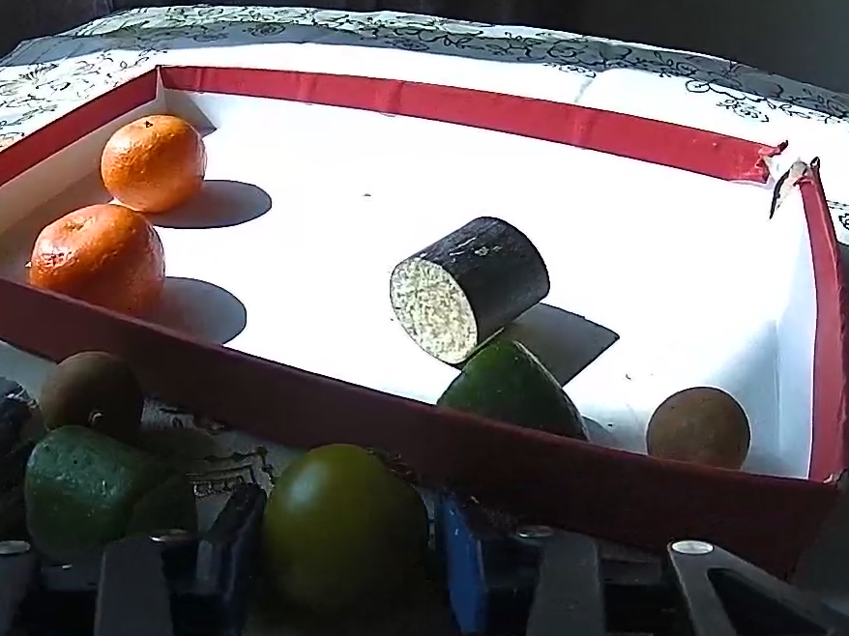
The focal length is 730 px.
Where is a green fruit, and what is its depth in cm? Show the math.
Location: (343, 533)
Endpoints: (345, 445), (345, 610)
Apparent span = 610 - 445 = 165 px
True span ≈ 2.9 cm
Distance = focal length · true span / apparent span = 730 · 2.9 / 165 = 12.8 cm
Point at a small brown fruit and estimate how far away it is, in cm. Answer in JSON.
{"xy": [703, 428], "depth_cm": 15.7}
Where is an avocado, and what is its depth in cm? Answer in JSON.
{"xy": [504, 385], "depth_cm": 16.4}
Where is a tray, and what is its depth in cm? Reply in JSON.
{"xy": [273, 332], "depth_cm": 22.6}
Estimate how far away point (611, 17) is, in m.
1.111
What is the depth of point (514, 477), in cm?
15.5
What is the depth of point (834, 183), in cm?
31.5
